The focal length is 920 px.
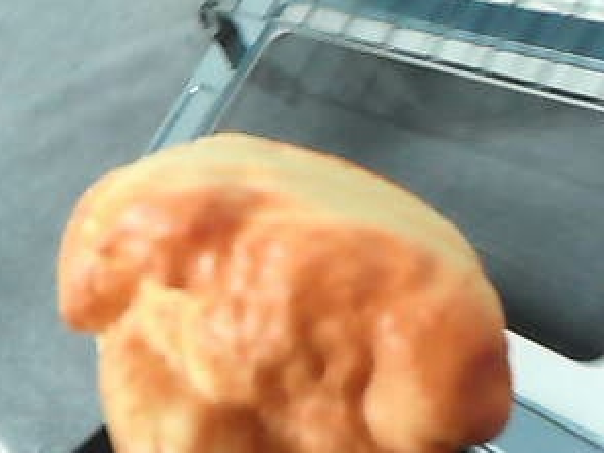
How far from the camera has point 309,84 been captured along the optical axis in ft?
1.577

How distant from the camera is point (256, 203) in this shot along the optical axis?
91 millimetres

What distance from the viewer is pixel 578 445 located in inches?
12.37

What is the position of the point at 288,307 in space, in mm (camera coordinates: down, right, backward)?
(7, -1, -84)

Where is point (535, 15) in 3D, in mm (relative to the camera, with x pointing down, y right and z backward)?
(-87, 96, -382)

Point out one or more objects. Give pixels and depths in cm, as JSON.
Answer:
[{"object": "orange-brown bread", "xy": [278, 398], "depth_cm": 8.5}]

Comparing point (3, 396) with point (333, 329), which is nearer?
point (333, 329)

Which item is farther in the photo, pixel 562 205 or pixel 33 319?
pixel 33 319

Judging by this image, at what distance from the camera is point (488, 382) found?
0.086 metres

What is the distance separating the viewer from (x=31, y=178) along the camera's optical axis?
0.575 metres

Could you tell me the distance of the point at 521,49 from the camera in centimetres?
39.8

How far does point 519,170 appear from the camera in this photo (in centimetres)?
39.4

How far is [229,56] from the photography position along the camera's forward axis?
20.58 inches

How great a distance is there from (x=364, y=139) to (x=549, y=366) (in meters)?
0.162

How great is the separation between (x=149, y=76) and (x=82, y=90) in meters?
0.059

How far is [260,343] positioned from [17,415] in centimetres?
44.1

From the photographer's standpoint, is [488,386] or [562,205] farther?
[562,205]
